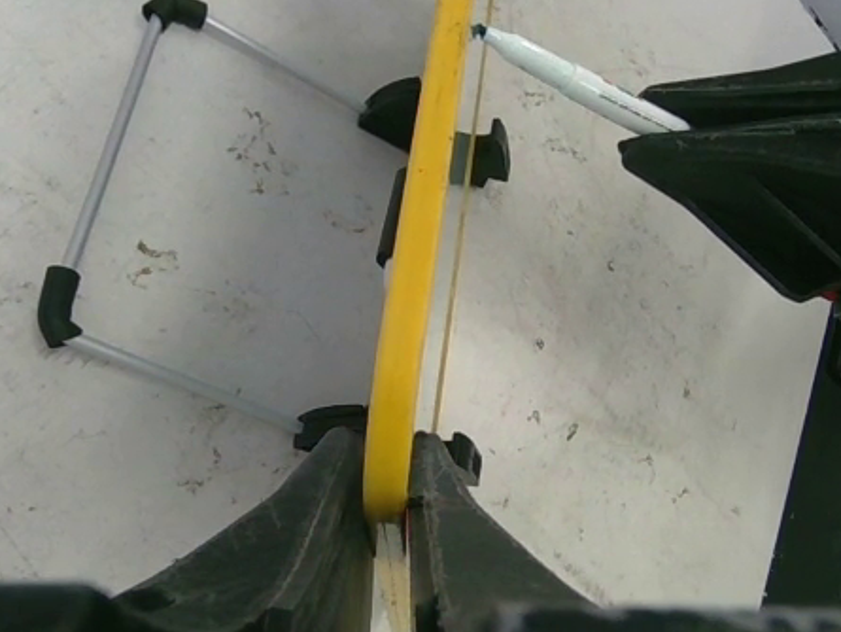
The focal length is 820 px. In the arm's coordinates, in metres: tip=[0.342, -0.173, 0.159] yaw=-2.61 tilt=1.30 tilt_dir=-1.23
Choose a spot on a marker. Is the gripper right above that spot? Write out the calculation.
Marker: pixel (588, 89)
Going straight down, the gripper lands at: (139, 536)
Error right in the image ≈ 0.082 m
Error up in the image ≈ 0.127 m
Image right, in the arm's axes = (cos(yaw), sin(yaw)) = (cos(-2.61), sin(-2.61)) = (-0.862, -0.507)
Image up, in the arm's axes = (-sin(yaw), cos(yaw)) = (0.507, -0.862)
Move = error right × image right + error up × image up = 0.082 × (-0.862, -0.507) + 0.127 × (0.507, -0.862) = (-0.006, -0.151) m
Target = tip + move = (0.342, -0.173) + (-0.006, -0.151) = (0.336, -0.324) m
Distance to move = √((-0.006)² + (-0.151)²) = 0.151 m
Lined up (within 0.02 m)? 0.151 ≥ 0.02, so no
